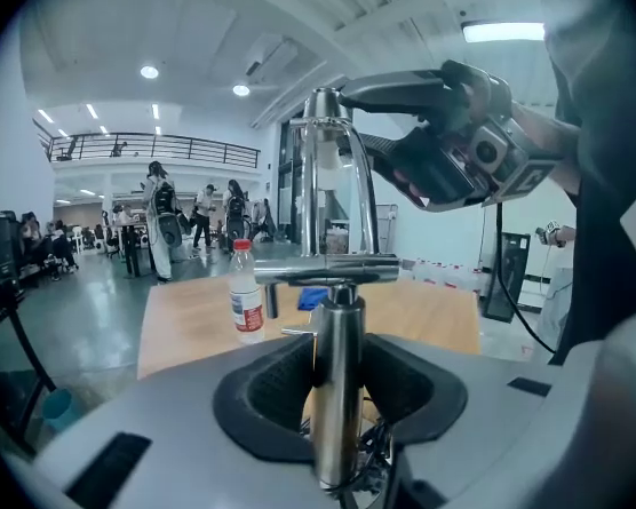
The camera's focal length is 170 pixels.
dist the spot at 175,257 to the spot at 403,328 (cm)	378
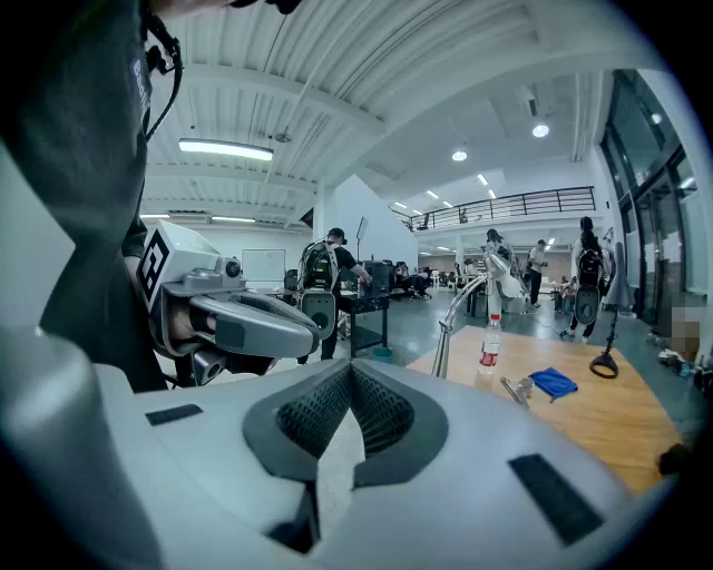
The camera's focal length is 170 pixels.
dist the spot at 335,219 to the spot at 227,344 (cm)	341
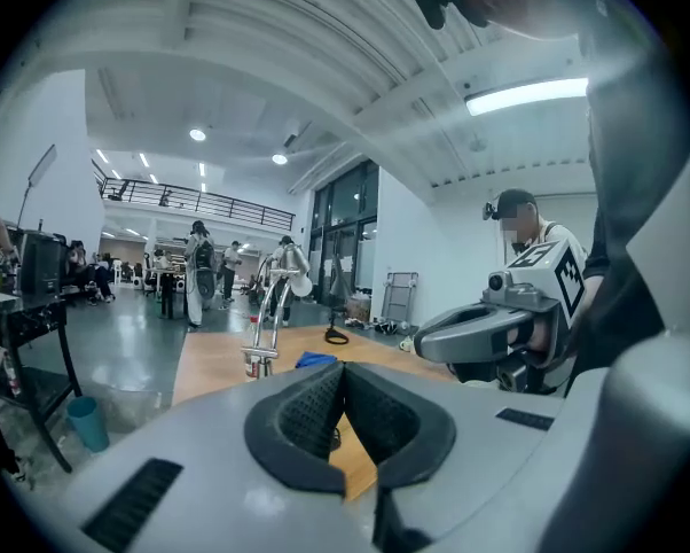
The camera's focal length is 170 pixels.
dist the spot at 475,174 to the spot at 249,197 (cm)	622
